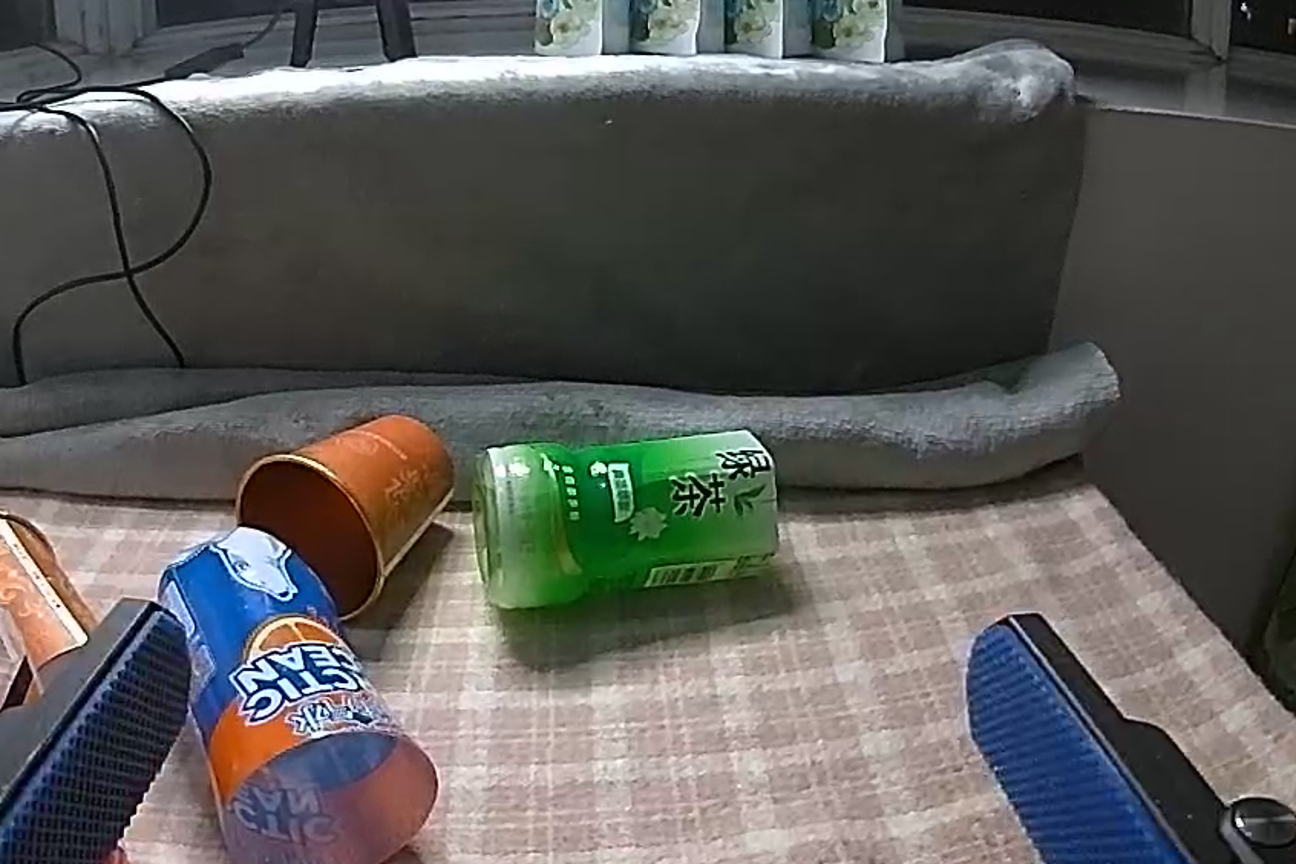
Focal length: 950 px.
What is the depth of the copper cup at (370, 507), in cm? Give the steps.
Physical span ≈ 6.0 cm
Edges: (303, 445), (412, 546)
Apparent span = √((412 - 303)² + (546 - 445)²) = 149 px
Distance from the camera = focal length × physical span / apparent span = 950 × 6.0 / 149 = 38.3 cm
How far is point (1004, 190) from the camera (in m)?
0.46
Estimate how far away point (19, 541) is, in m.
0.32
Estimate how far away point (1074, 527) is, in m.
0.40
